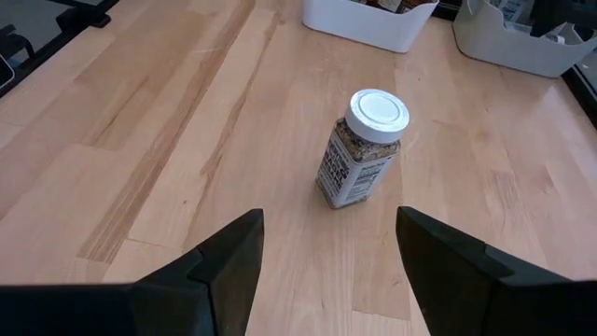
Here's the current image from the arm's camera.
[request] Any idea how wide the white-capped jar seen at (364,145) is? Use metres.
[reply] 0.054 metres.
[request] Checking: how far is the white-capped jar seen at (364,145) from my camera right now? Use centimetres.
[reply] 22.0 centimetres.
